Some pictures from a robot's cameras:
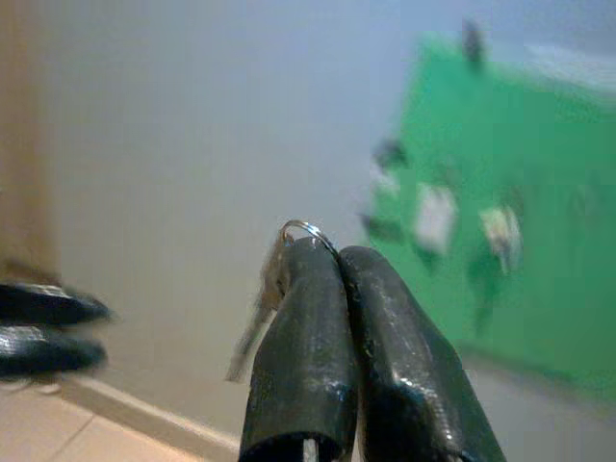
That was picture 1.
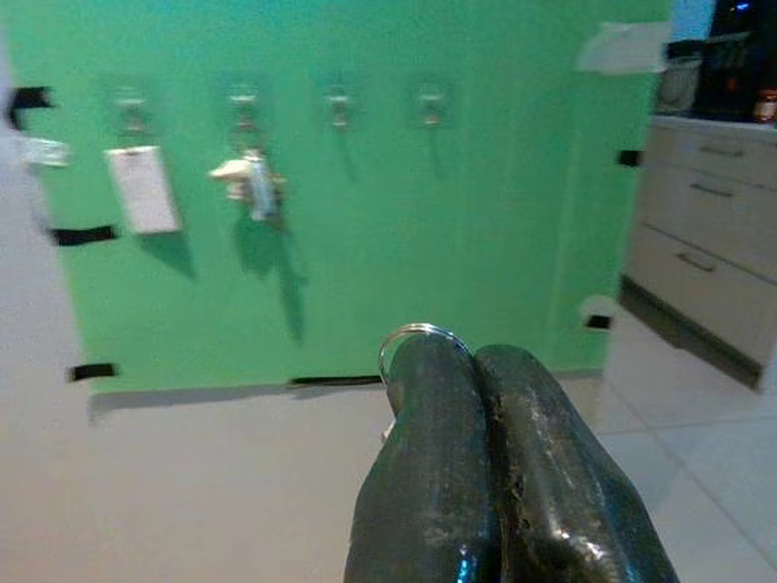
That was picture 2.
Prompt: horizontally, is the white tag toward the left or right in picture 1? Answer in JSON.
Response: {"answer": "right"}

